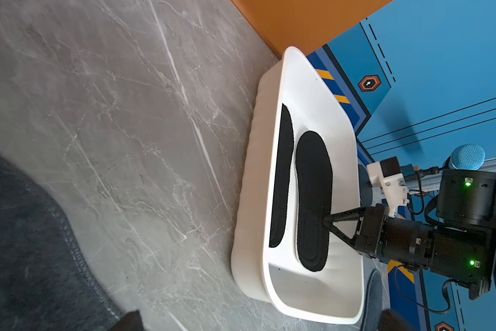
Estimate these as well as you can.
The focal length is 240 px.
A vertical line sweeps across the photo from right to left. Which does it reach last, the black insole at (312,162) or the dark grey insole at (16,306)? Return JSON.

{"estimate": "the dark grey insole"}

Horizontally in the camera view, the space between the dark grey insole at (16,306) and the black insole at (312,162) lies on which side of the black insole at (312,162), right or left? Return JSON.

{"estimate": "left"}

